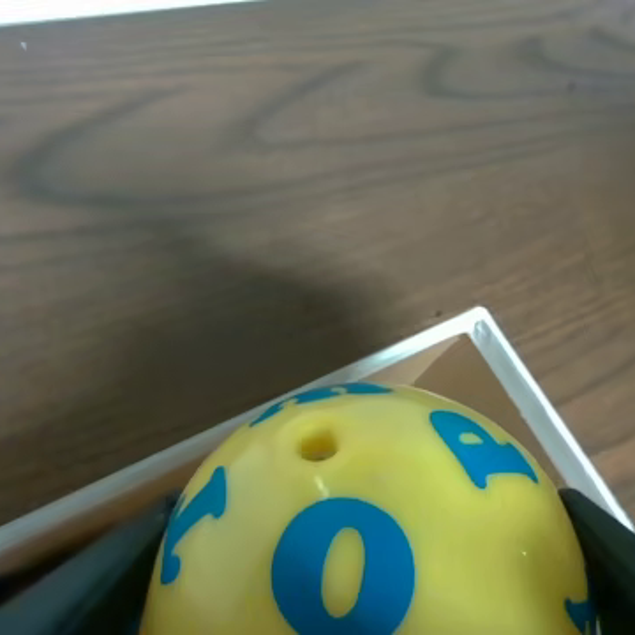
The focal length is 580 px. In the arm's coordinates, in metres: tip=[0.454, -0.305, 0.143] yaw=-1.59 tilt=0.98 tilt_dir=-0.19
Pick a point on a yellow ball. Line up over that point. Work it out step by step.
Yellow ball: at (367, 531)
Spot straight below the gripper: (359, 521)
Error right in the picture ≈ -0.006 m
Error up in the picture ≈ -0.006 m
Picture right, in the arm's axes = (cos(yaw), sin(yaw)) = (cos(-1.59), sin(-1.59)) = (-0.019, -1.000)
Picture up, in the arm's axes = (-sin(yaw), cos(yaw)) = (1.000, -0.019)
Move = error right × picture right + error up × picture up = -0.006 × (-0.019, -1.000) + (-0.006) × (1.000, -0.019) = (-0.006, 0.006) m
Goal = tip + move = (0.454, -0.305) + (-0.006, 0.006) = (0.448, -0.299) m
Distance to move = √((-0.006)² + 0.006²) = 0.008 m
Lined up already (within 0.02 m)? 0.008 < 0.02, so yes
